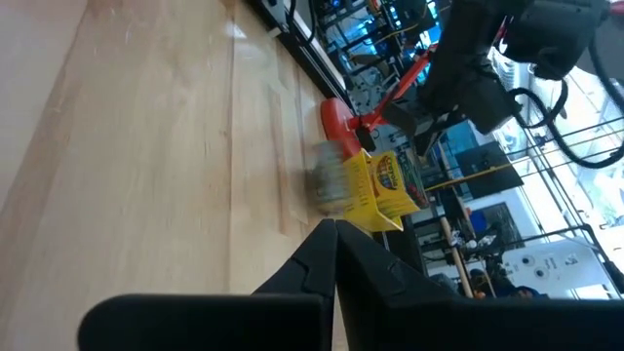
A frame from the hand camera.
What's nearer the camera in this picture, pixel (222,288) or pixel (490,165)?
Pixel (222,288)
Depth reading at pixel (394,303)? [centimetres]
6 cm
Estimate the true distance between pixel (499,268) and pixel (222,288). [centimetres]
357 cm
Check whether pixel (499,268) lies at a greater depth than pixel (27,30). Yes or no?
Yes
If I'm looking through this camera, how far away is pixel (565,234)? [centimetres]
325 cm
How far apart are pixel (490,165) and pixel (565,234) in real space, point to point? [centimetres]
119 cm
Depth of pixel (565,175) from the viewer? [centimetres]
361 cm
